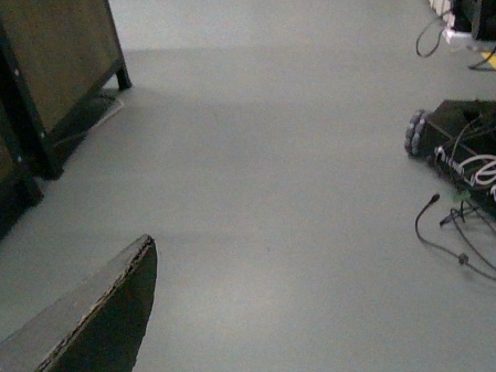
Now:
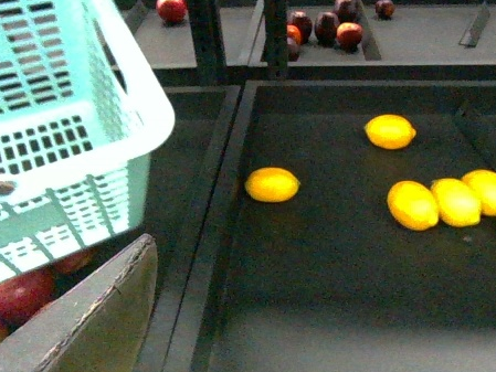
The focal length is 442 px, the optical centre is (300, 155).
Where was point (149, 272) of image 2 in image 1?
on the gripper
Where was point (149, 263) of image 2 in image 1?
on the gripper
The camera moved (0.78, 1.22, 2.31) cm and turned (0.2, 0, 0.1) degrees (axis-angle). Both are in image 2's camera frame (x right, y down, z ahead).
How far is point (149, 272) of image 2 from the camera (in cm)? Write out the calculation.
Same point in image 1: it moves with the camera, so can't triangulate
Estimated depth ≈ 9.6 cm
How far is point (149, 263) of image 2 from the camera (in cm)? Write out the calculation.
Same point in image 1: it moves with the camera, so can't triangulate
Estimated depth ≈ 9.6 cm
